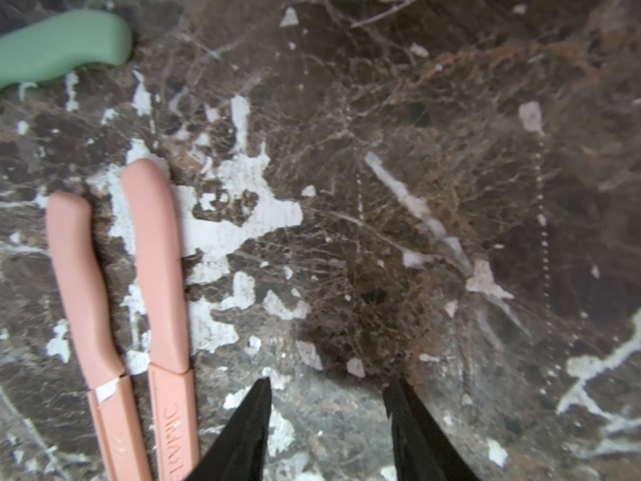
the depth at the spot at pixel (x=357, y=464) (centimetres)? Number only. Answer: 12.0
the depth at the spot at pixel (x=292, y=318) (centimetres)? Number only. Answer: 11.8
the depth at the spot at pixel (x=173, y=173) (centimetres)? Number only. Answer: 12.2
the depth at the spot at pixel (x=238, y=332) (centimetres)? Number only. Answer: 12.4
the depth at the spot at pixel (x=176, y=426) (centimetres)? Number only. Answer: 13.1
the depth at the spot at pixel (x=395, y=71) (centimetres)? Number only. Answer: 10.0
